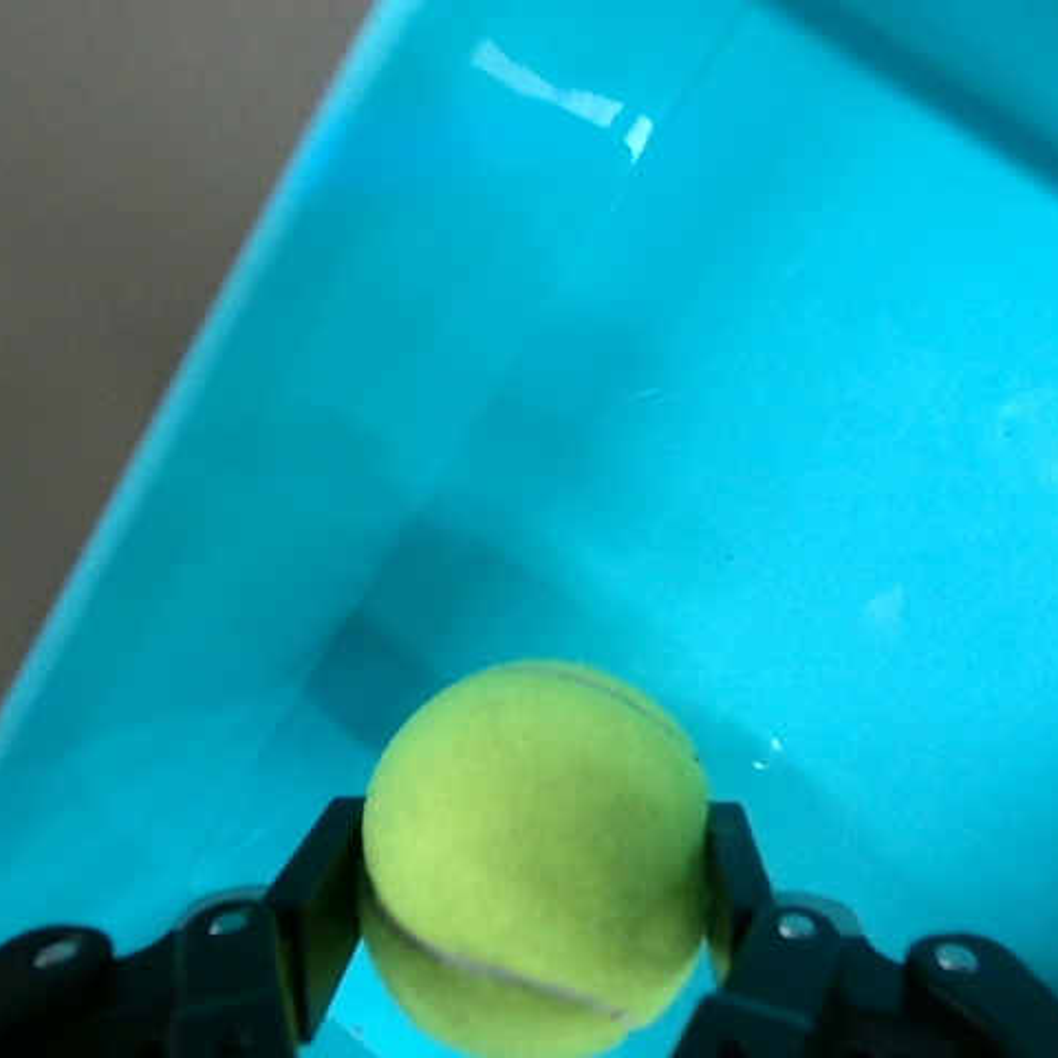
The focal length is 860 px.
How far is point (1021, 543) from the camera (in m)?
0.207
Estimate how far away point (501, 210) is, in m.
0.211
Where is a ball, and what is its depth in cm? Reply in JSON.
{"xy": [536, 849], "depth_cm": 12.7}
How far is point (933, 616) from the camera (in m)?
0.213
